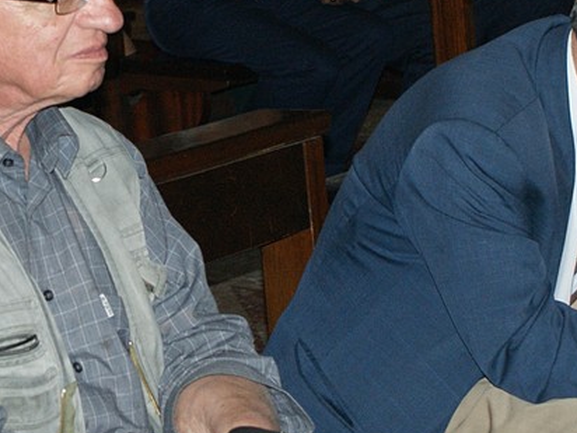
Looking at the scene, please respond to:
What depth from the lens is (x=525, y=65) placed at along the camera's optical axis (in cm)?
232

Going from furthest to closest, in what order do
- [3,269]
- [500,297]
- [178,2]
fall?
[178,2]
[500,297]
[3,269]

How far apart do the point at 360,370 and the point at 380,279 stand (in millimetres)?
130

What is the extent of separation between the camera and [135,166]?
79.6 inches

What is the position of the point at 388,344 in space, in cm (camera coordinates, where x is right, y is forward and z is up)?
(14, 232, -18)

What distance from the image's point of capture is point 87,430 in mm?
1827

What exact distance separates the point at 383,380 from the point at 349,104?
2.12m

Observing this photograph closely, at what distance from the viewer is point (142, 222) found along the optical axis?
1.98 metres

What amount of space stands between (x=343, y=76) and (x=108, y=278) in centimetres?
249

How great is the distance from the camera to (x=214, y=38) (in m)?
4.32

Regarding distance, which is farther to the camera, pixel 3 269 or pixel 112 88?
pixel 112 88

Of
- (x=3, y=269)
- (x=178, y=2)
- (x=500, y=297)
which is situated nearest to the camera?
(x=3, y=269)

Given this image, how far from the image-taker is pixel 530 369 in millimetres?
2209

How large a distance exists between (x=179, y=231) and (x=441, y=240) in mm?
371

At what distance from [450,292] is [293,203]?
0.61m

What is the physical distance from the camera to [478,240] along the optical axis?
7.21 feet

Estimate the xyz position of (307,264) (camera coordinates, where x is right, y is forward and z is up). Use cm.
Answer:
(3, 272, -8)

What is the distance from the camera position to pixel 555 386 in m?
2.22

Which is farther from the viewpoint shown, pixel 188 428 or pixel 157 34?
pixel 157 34

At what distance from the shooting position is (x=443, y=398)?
2.31 m

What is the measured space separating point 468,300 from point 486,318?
3 cm

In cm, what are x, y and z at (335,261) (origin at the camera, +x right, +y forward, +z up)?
(7, 239, -6)
